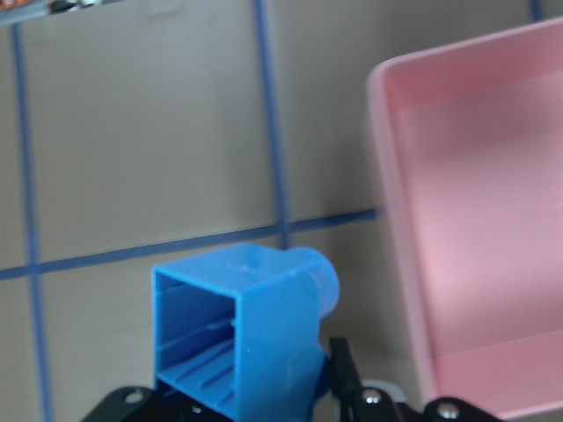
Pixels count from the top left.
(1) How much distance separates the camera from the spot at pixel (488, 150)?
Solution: 34.5 cm
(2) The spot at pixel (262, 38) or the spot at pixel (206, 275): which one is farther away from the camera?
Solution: The spot at pixel (262, 38)
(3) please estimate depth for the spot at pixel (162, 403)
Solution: 12.3 cm
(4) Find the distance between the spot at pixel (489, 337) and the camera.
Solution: 35.1 cm
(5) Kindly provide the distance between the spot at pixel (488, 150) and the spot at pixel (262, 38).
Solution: 21.9 cm
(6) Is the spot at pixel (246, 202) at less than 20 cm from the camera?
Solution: Nope
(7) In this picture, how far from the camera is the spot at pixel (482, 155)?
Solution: 34.6 cm
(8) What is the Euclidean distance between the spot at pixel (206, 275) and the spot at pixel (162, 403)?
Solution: 4.0 cm
